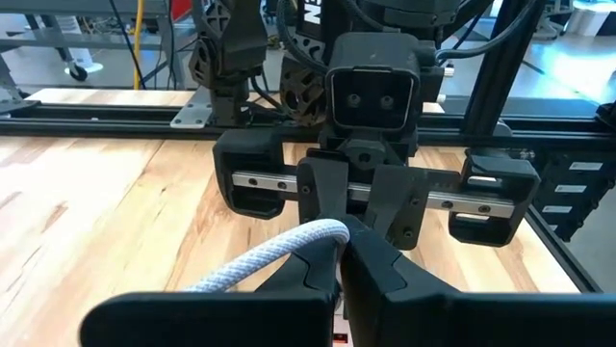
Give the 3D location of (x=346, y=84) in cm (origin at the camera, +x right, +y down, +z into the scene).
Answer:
(2.0, -5.1, 17.4)

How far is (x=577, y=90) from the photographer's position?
2.453 meters

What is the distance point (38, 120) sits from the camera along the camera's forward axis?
1.539 ft

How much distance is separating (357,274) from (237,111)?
0.422 metres

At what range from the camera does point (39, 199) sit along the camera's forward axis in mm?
363

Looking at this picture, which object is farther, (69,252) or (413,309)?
(69,252)

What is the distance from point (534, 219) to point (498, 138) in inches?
5.01

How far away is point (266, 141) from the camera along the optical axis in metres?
0.227

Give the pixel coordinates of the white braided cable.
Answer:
(274, 255)

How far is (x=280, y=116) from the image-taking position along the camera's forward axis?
47.5 cm

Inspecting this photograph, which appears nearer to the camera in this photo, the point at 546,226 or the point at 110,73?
the point at 546,226

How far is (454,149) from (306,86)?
0.259 meters

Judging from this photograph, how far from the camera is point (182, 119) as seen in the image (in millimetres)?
479

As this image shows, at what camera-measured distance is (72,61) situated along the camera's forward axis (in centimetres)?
261.0

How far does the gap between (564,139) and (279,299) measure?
1.771ft

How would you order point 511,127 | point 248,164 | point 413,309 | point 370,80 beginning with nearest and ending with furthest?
point 413,309 → point 370,80 → point 248,164 → point 511,127

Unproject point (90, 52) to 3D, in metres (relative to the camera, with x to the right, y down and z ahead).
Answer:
(-2.160, -1.208, 3.025)

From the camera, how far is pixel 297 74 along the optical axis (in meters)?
0.331
